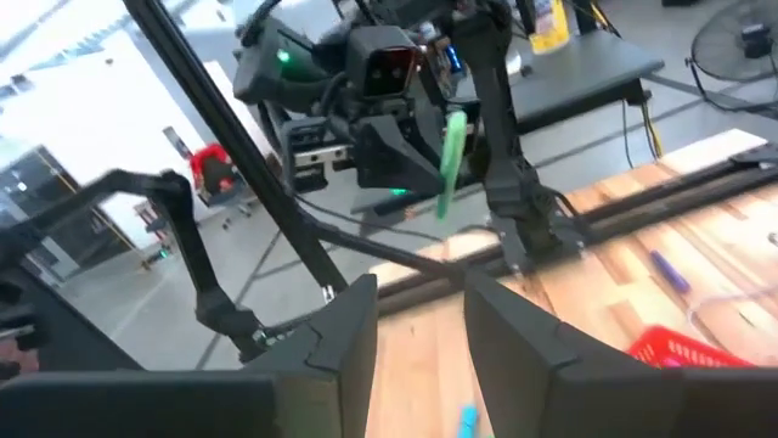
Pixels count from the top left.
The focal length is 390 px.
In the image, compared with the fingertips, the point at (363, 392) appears lower.
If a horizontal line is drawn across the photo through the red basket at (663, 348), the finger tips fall above it.
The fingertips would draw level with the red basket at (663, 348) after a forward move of 9.6 inches.
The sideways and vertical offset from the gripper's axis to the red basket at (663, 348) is 11.2 inches right and 8.4 inches down.
